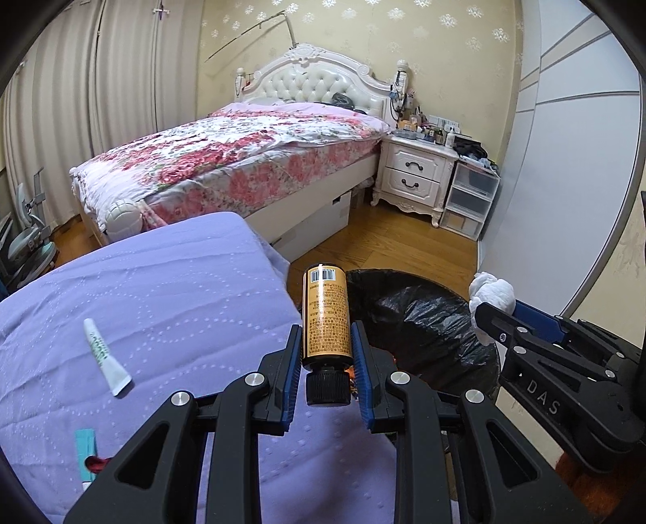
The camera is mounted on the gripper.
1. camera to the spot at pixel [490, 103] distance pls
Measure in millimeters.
1252
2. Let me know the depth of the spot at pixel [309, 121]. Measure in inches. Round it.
50
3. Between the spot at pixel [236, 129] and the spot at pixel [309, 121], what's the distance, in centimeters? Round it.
43
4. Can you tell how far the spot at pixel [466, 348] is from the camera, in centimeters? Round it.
30
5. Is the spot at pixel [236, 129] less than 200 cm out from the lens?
Yes
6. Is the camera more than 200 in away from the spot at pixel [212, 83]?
No
